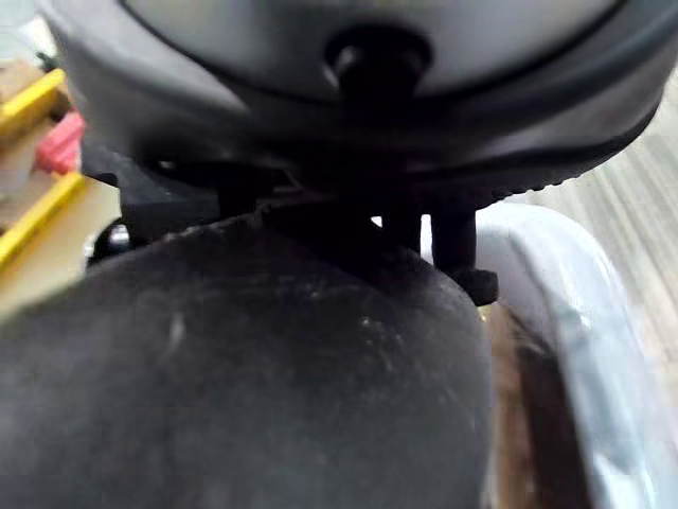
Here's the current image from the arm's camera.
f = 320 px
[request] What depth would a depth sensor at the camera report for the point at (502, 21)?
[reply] I'd estimate 4.2 cm.
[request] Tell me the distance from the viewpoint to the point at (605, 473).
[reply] Depth: 7.7 cm.
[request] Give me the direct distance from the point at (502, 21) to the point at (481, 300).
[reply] It comes to 7.1 cm.
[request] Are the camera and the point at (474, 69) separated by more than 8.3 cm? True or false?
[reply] false
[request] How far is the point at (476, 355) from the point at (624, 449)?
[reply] I get 5.4 cm.
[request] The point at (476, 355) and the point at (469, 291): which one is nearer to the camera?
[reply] The point at (476, 355) is closer.
